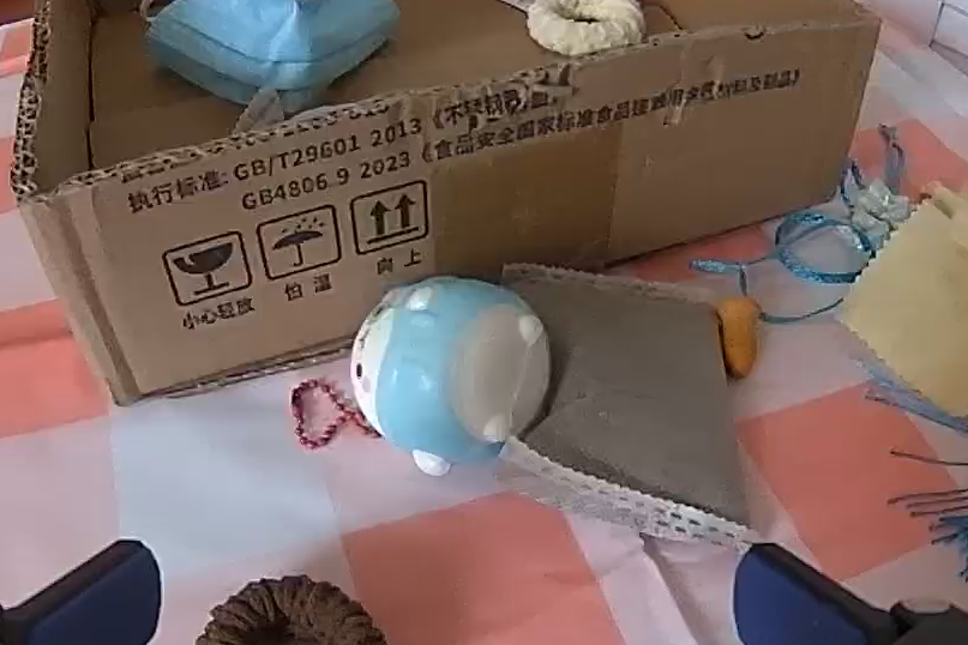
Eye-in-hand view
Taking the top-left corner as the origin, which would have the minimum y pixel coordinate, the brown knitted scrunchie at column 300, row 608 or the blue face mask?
The blue face mask
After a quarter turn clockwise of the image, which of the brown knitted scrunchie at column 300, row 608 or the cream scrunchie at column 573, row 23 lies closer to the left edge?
The brown knitted scrunchie
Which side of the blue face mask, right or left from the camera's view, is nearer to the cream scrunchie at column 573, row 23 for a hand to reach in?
Right
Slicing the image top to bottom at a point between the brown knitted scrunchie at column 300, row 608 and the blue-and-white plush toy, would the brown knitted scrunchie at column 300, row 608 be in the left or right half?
Left
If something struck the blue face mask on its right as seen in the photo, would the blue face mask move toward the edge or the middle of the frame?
The edge
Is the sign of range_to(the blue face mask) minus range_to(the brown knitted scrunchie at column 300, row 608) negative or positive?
Positive
